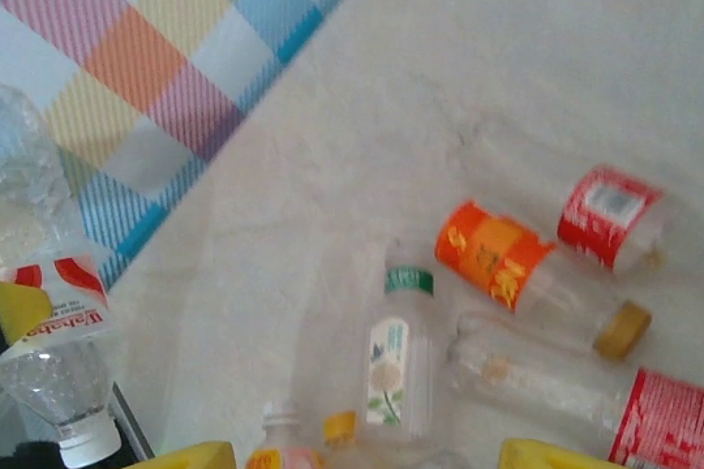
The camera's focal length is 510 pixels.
1. If the orange-label bottle at (496, 253) switched sides relative to the gripper, would it end up on the camera's right?
no
2. Hand placement for shoving the orange-label bottle at (496, 253) away from the gripper: left or right side of it, from the camera's view?
left
